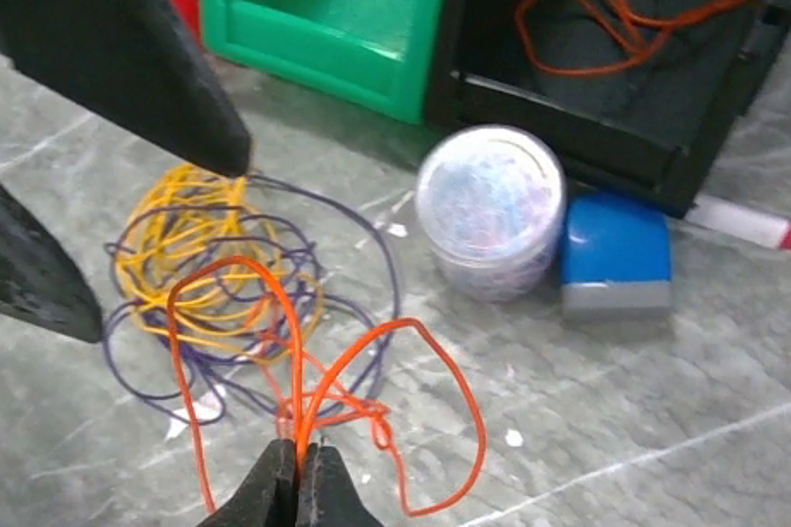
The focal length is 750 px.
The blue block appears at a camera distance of 0.31 m.
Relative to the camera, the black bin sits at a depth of 0.29 m.
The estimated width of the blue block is 0.04 m.
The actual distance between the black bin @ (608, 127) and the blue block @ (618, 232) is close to 0.04 m.
